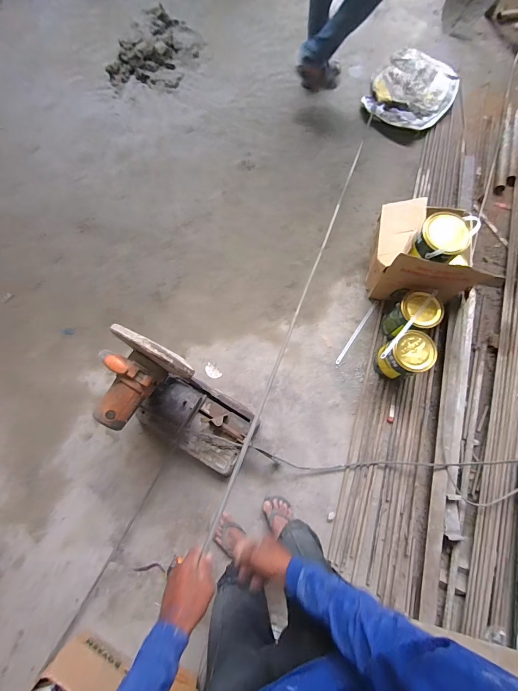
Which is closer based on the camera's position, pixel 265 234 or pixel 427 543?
pixel 427 543

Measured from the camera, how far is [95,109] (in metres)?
1.784

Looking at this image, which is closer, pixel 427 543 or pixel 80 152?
pixel 427 543

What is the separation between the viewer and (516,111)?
189.9cm

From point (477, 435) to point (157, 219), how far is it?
174.5 cm

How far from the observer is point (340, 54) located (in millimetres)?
1970

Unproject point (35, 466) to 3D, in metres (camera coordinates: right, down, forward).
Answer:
(-0.929, 0.508, 1.303)

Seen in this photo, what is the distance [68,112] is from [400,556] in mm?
2661

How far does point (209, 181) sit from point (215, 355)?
929 millimetres

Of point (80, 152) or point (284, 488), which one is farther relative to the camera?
point (80, 152)

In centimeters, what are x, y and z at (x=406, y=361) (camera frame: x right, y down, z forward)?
(55.8, 6.6, 123.0)

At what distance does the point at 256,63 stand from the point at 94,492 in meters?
2.439

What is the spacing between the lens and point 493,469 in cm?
128.7

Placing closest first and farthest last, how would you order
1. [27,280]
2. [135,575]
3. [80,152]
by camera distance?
[135,575]
[27,280]
[80,152]

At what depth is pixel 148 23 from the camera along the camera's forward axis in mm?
1888

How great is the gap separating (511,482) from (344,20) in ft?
7.004

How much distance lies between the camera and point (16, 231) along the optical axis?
156.6 centimetres

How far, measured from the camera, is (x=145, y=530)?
122.5 centimetres

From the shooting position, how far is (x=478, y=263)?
165.0cm

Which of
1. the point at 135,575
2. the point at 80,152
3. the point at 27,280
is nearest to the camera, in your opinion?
the point at 135,575

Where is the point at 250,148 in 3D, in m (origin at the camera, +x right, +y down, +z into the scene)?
(-0.046, -1.031, 1.757)

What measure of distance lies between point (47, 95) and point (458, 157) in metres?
2.250

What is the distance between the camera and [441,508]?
121.7 centimetres
